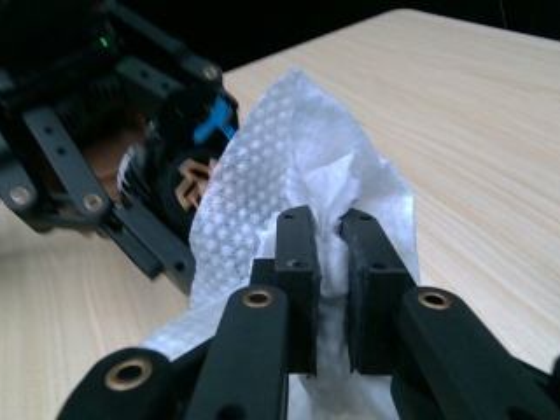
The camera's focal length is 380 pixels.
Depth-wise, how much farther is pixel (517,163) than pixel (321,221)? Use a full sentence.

The extra depth of pixel (517,163) over pixel (321,221) is 178 mm.

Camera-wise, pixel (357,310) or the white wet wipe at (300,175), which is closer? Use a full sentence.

Comparing pixel (357,310) with the white wet wipe at (300,175), the nearer to the camera is pixel (357,310).

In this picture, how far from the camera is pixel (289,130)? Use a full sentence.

The camera depth at pixel (289,130) is 116 mm.

